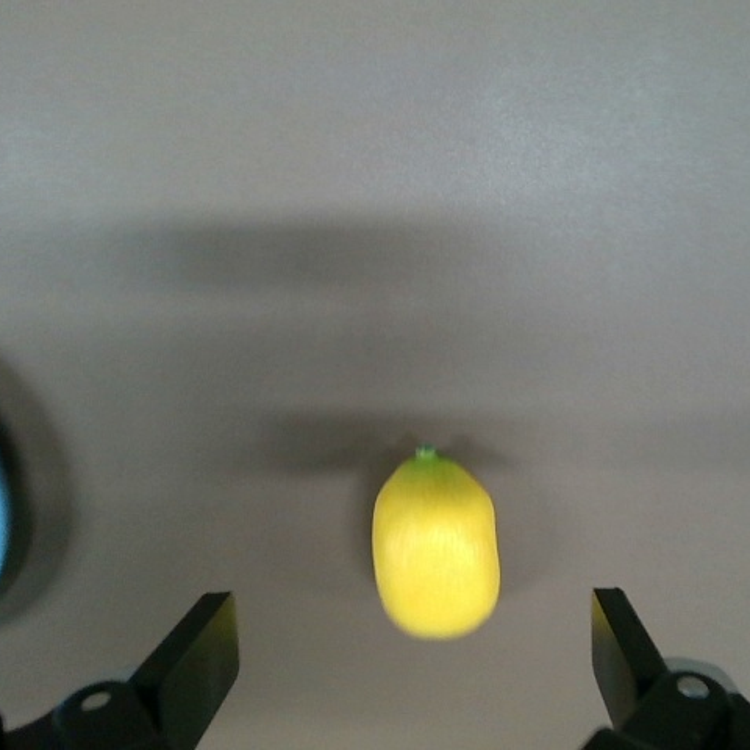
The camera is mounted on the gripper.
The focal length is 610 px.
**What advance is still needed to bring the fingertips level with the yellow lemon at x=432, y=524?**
9.7 cm

